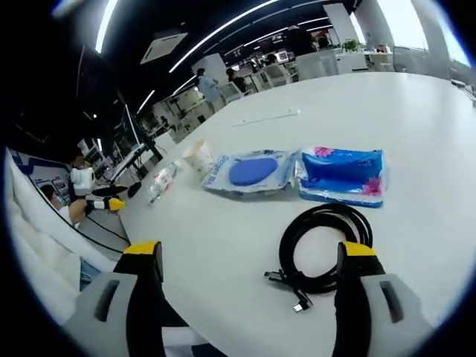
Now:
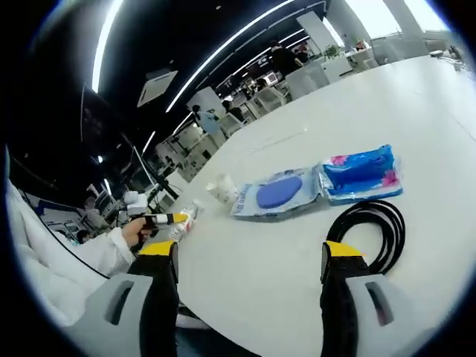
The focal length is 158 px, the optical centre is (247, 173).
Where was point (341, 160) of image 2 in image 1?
[325, 152]
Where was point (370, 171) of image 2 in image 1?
[352, 172]
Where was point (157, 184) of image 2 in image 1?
[142, 145]
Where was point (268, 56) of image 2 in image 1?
[283, 35]
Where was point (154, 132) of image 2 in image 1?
[153, 90]
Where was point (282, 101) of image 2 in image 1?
[288, 80]
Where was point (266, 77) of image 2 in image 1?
[277, 54]
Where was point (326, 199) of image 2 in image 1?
[296, 190]
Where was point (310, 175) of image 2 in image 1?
[287, 161]
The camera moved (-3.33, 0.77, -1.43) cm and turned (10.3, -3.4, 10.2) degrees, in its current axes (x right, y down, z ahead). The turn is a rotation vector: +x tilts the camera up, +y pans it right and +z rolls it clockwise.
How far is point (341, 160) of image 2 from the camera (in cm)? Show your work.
Match in image 1: (325, 152)
Lens distortion: too large to triangulate
Depth by eye ≈ 26.6 cm
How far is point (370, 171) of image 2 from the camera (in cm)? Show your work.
Match in image 1: (352, 172)
Lens distortion: too large to triangulate
Depth by eye ≈ 18.9 cm
